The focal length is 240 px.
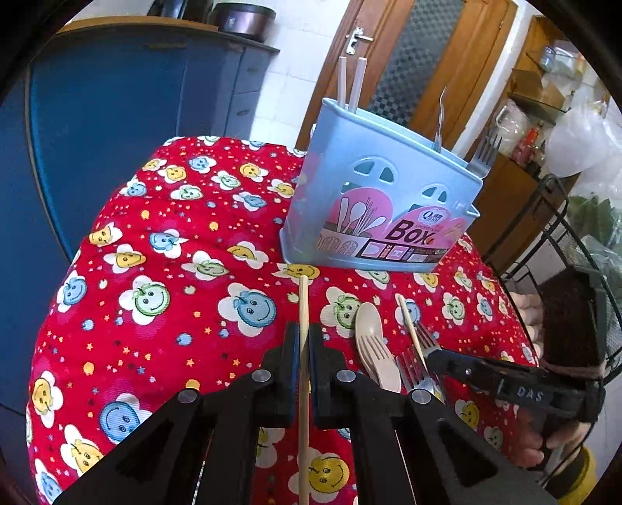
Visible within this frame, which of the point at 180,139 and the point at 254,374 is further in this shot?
the point at 180,139

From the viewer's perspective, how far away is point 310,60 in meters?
0.93

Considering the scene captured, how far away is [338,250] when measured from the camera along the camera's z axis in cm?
20.4

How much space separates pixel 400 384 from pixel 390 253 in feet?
0.39

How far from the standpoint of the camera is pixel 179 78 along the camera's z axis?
43.4cm

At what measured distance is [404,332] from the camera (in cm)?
19.5

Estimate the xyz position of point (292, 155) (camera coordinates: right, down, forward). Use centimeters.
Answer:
(-2.2, -18.0, 35.9)

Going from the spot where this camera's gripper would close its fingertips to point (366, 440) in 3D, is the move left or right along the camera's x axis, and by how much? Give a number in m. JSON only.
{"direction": "right", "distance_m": 0.016}

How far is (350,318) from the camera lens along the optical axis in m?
0.18

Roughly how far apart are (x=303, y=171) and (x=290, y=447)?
0.20 metres

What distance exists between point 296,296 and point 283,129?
1361 mm

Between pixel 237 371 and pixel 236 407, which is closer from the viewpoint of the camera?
pixel 236 407

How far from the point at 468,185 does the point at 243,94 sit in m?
1.12

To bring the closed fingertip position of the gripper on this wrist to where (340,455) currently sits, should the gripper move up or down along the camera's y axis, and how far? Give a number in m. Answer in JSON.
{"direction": "down", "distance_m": 0.083}

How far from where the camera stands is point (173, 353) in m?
0.13

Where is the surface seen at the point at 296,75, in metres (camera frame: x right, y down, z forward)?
(-0.053, -1.040, 1.002)

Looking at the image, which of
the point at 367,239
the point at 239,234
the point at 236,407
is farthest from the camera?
the point at 239,234

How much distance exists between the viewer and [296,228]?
20.1 cm

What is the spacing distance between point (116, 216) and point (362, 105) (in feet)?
4.28

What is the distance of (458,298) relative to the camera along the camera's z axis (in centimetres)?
24.1

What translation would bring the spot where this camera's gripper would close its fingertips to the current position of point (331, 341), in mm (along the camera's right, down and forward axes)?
(19, 21, 43)

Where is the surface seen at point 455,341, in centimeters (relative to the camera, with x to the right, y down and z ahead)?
(15.6, 7.9, 20.7)

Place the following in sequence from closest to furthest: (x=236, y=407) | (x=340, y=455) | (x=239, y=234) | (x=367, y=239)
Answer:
(x=236, y=407), (x=340, y=455), (x=367, y=239), (x=239, y=234)

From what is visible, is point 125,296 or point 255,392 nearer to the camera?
point 255,392

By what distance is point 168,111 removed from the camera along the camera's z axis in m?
0.47

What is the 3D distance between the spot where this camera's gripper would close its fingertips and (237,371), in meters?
0.05
